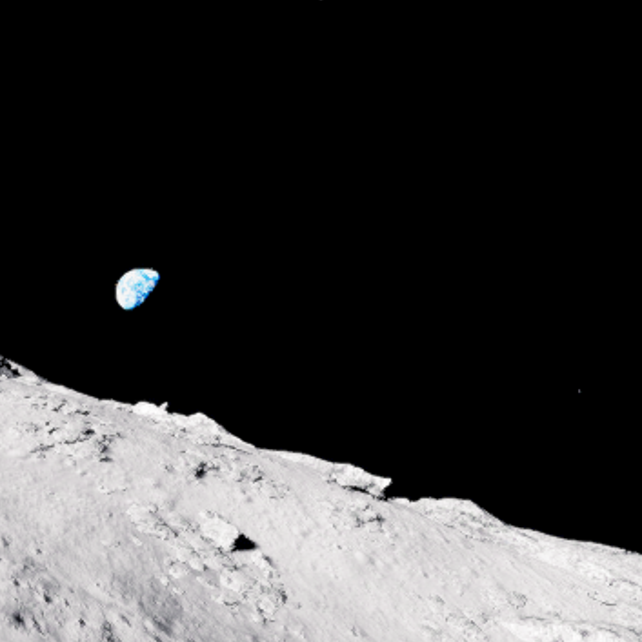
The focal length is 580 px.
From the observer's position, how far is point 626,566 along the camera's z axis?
51.5m

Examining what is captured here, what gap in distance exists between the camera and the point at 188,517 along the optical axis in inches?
1311

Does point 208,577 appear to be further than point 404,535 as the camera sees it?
No

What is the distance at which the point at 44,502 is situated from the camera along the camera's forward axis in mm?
28624

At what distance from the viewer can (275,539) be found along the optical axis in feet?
115

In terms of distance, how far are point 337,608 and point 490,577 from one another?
15.5 meters

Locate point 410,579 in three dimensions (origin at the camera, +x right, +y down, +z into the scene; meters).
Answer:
(5.53, 16.69, 36.49)

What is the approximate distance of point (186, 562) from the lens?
28.2 meters

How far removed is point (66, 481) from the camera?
105 ft

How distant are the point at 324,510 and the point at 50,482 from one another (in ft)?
65.5

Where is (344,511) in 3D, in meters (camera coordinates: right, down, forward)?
(1.59, 14.41, 42.35)

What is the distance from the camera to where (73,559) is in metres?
24.3

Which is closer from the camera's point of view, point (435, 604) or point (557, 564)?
point (435, 604)

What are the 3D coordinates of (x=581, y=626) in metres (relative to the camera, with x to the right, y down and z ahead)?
(15.11, 18.27, 34.78)

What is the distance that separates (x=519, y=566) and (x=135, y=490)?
29625 mm

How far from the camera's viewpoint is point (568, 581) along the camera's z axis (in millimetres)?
44843

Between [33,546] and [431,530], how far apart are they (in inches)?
1243

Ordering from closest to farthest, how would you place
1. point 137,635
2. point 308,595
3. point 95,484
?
point 137,635
point 308,595
point 95,484

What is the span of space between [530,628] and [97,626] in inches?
1023

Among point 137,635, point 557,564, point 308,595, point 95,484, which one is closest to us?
point 137,635

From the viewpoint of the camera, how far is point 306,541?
3642cm

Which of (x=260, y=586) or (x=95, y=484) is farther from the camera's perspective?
(x=95, y=484)

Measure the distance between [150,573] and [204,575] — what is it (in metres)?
3.03
